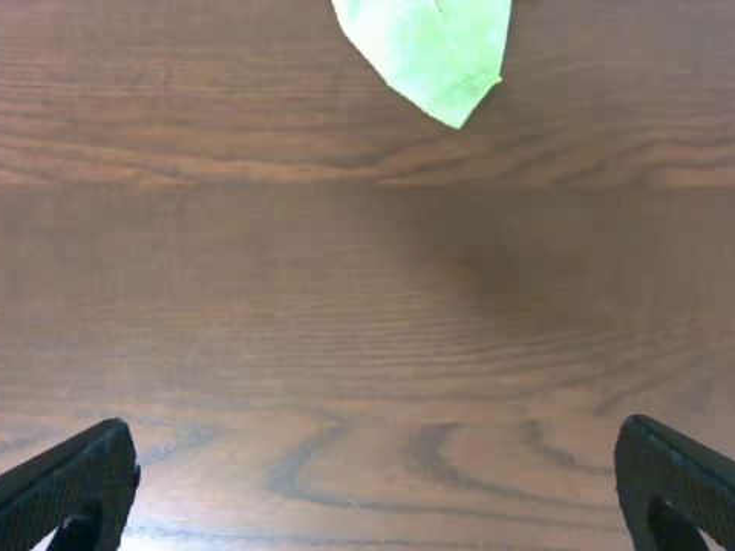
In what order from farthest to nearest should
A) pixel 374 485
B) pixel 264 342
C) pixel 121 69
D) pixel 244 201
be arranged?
1. pixel 121 69
2. pixel 244 201
3. pixel 264 342
4. pixel 374 485

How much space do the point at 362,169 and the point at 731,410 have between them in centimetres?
32.5

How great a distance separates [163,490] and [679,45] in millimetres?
559

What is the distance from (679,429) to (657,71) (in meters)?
0.308

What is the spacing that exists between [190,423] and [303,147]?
0.718ft

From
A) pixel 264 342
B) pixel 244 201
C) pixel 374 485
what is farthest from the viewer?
pixel 244 201

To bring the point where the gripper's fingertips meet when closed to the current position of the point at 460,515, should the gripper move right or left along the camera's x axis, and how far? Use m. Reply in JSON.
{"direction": "right", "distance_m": 0.061}

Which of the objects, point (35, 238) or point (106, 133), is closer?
point (35, 238)

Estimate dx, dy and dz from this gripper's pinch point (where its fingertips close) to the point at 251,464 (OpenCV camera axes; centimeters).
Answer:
(-7.5, 8.9, 22.9)

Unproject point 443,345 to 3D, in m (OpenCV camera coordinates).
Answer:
(0.054, 0.050, 0.355)

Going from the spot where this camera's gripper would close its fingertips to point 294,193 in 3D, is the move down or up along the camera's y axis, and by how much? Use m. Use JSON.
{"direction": "up", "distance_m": 0.097}

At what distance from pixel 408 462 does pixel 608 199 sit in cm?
25.9

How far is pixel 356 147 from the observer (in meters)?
0.395

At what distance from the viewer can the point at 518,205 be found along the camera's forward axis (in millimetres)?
391

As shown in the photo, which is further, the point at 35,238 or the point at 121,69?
the point at 121,69

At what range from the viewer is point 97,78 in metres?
0.395

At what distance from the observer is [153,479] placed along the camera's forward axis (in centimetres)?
31.7

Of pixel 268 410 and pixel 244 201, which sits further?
pixel 244 201

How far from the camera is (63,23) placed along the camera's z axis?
16.05 inches

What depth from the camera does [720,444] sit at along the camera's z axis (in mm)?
349

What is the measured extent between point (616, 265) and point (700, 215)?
0.091 m

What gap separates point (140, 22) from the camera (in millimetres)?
413

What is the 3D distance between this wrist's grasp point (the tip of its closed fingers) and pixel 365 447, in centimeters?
25.0

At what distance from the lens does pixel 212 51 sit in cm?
41.0

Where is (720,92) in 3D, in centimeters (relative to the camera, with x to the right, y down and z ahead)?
(31.5, -16.3, 43.8)

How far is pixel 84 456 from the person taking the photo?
0.079 meters

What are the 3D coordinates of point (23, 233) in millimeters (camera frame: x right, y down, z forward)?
(-248, -30, 355)
